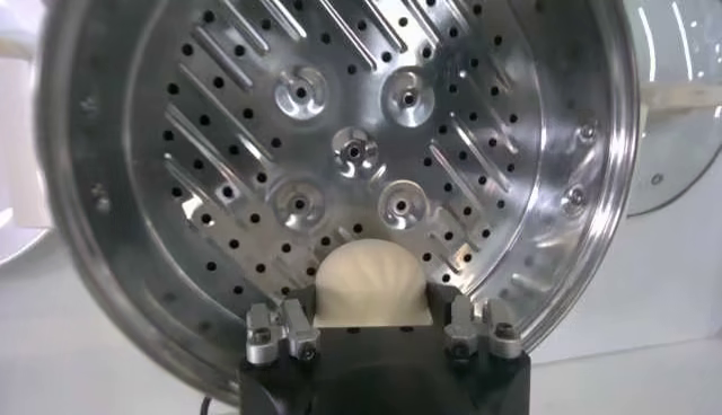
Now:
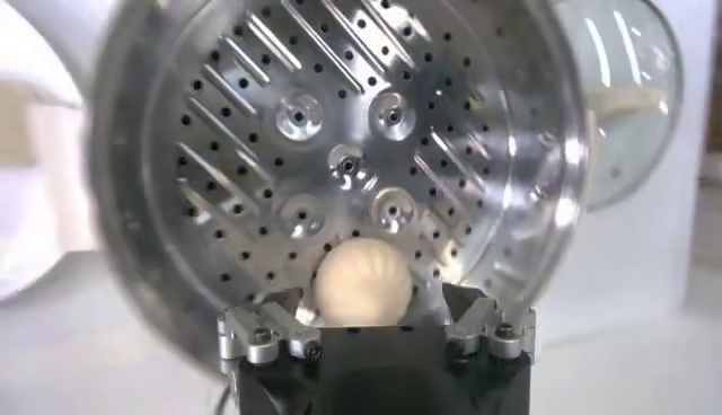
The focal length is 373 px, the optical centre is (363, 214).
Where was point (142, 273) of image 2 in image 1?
[108, 255]
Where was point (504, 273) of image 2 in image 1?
[524, 284]
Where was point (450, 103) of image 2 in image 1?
[475, 87]
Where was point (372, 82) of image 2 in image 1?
[387, 58]
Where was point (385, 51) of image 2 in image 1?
[403, 23]
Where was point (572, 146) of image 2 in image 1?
[617, 144]
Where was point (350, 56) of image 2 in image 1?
[363, 27]
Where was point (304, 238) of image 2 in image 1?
[299, 230]
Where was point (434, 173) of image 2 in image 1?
[452, 166]
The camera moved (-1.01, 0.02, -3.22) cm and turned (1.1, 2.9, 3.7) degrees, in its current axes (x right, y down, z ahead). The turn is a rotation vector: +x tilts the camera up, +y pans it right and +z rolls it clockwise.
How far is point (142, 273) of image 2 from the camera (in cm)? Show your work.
In image 1: (108, 255)
Lens distortion: small
Without the rotation = (108, 255) rotated by (-1.1, -2.9, -3.7) degrees = (82, 282)
Shift in x = 82 − 142 = -60 px
Pixels from centre = 82 − 363 = -281 px
Depth = (focal length × move right − pixels from centre × move ahead) / shift = (373 × (-1.01) − (-281) × (-3.22)) / (-60) = (-376.73 − 904.82) / (-60) = -1281.55 / (-60) = 21.4 cm
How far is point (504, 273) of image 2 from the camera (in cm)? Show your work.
In image 1: (524, 284)
Lens distortion: small
Without the rotation = (524, 284) rotated by (-1.1, -2.9, -3.7) degrees = (507, 280)
Shift in y = 280 − 273 = 7 px, too small to triangulate
Depth ≈ 29.0 cm
